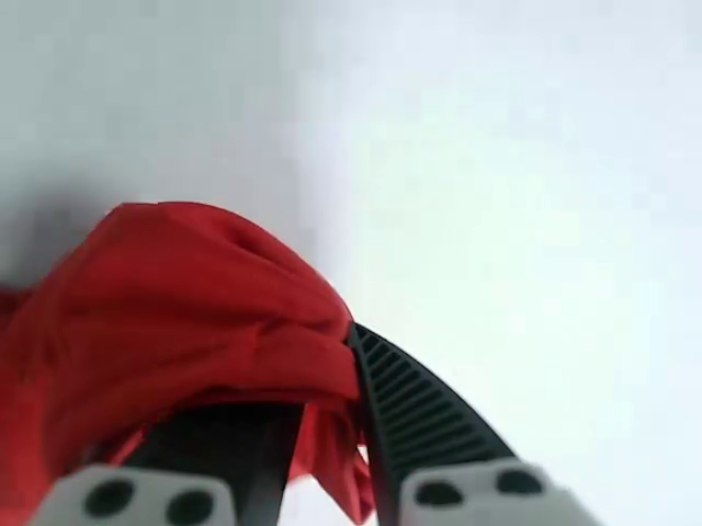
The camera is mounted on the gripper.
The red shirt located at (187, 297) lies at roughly twelve centimetres from the camera.
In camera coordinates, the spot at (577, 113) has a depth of twenty-three centimetres.
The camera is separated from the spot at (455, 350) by twenty-four centimetres.
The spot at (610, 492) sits twenty-eight centimetres from the camera.
